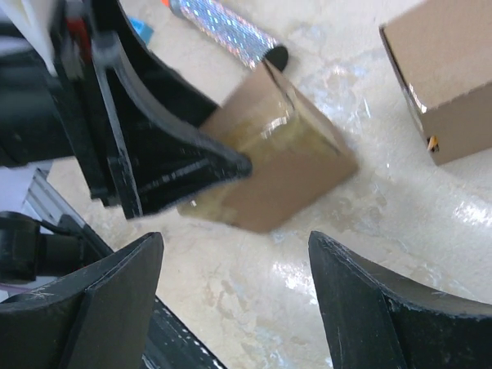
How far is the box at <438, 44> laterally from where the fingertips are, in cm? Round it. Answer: With respect to the gripper tips, the lateral displacement of the box at <438, 44> is 10 centimeters to the right.
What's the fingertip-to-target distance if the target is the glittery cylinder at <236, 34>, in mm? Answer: The glittery cylinder at <236, 34> sits 281 millimeters from the gripper's fingertips.
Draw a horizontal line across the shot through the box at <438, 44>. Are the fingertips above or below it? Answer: In the shot, the fingertips are below the box at <438, 44>.
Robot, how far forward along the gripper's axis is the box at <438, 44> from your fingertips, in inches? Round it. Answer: Measured along the approach axis, the fingertips are short of the box at <438, 44> by 3 inches.
